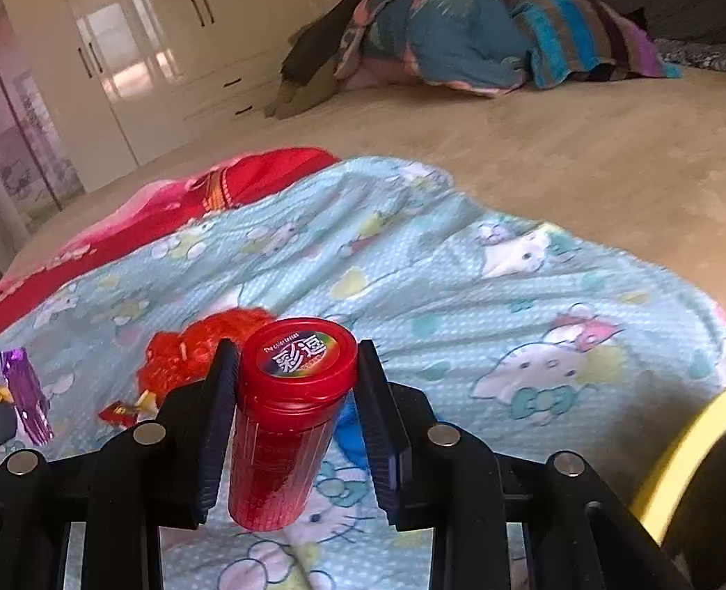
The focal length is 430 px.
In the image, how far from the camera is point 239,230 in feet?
1.98

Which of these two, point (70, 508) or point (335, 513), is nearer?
point (70, 508)

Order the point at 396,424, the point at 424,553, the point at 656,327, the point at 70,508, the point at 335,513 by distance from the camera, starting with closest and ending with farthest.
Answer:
the point at 70,508, the point at 396,424, the point at 424,553, the point at 335,513, the point at 656,327

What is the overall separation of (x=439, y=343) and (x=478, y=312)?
1.55 inches

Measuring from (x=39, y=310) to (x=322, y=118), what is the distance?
1.04 metres

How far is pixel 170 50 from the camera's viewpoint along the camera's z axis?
218.7 cm

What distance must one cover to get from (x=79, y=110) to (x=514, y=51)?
2.51m

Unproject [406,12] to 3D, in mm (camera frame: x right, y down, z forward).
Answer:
(153, -786, 1015)

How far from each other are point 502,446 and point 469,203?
0.30 m

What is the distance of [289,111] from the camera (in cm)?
148.7

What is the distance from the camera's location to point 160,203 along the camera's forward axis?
2.798ft

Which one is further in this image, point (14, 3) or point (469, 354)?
point (14, 3)

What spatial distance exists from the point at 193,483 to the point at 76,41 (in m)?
2.93

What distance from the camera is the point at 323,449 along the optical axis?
124mm

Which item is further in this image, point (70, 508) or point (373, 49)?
point (373, 49)

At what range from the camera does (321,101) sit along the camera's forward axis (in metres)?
1.51

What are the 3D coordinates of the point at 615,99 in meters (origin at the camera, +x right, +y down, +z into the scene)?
(0.551, -0.382, 0.715)

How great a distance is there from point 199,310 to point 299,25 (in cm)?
277.1

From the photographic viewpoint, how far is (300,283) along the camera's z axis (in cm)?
45.2

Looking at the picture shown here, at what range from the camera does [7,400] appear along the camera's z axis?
15.0 cm

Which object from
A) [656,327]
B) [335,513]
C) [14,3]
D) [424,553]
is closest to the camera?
[424,553]

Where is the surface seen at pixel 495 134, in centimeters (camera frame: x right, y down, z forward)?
(25.8, -29.2, 74.1)

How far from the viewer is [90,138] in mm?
2180
